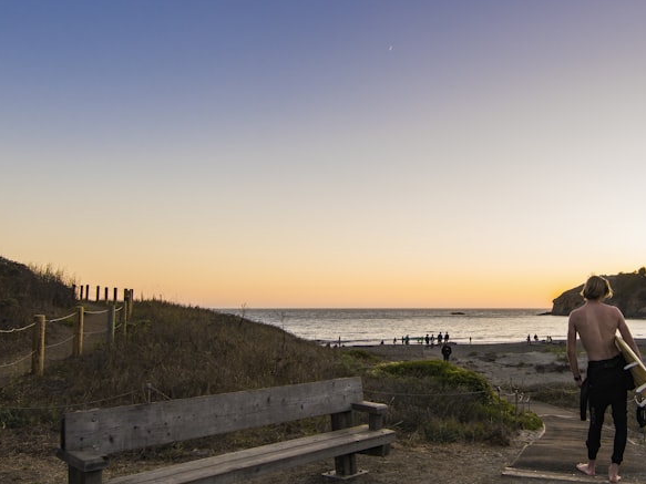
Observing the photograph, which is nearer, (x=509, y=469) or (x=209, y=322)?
(x=509, y=469)

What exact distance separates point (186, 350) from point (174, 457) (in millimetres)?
4366

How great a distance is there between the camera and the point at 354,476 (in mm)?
5828

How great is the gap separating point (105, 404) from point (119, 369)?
1.32 meters

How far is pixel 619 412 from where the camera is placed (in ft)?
17.2

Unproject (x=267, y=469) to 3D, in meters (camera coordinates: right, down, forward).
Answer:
(-0.42, 1.78, 4.79)

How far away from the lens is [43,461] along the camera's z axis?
662 cm

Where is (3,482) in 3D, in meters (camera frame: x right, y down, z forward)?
(-2.89, 2.21, 5.88)

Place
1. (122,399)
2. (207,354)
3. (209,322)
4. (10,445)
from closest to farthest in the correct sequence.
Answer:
(10,445) → (122,399) → (207,354) → (209,322)

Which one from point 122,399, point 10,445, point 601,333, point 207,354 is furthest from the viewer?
point 207,354

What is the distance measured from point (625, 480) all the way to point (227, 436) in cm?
441

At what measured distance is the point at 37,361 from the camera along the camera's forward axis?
11489mm

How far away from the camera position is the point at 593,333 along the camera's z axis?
5330mm

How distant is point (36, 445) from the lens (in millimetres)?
7111

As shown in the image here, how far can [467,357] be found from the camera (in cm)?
3282

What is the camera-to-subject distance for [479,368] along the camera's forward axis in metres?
27.1

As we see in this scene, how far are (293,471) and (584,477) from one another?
9.50ft

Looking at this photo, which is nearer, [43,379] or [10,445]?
[10,445]

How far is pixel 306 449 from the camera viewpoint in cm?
527

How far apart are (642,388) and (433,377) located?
5.50 metres

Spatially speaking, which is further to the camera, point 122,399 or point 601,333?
point 122,399

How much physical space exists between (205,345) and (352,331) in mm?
66564

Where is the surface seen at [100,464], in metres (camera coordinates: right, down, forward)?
(-1.42, 1.45, 4.09)
